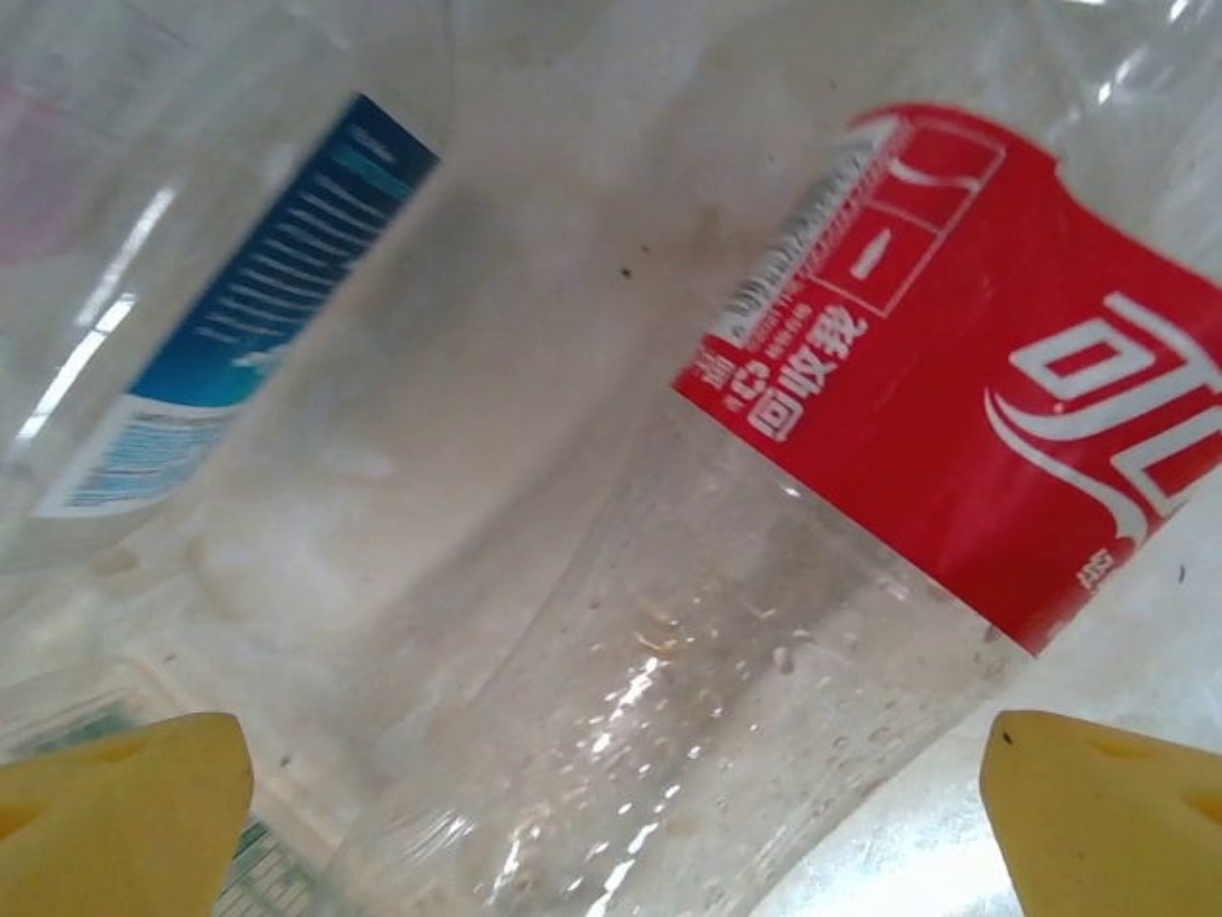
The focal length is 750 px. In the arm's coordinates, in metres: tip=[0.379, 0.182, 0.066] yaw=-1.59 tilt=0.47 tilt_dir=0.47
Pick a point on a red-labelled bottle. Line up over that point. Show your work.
Red-labelled bottle: at (936, 402)
Where the gripper would land: (681, 632)
Error right in the image ≈ 0.036 m
Error up in the image ≈ 0.042 m
Image right, in the arm's axes = (cos(yaw), sin(yaw)) = (cos(-1.59), sin(-1.59)) = (-0.019, -1.000)
Image up, in the arm's axes = (-sin(yaw), cos(yaw)) = (1.000, -0.019)
Move = error right * image right + error up * image up = 0.036 * (-0.019, -1.000) + 0.042 * (1.000, -0.019) = (0.041, -0.037) m
New position = tip + move = (0.379, 0.182) + (0.041, -0.037) = (0.420, 0.145) m
Length of the move = sqrt(0.041^2 + (-0.037)^2) = 0.055 m
Already lined up (within 0.02 m)? 0.055 >= 0.02, so no
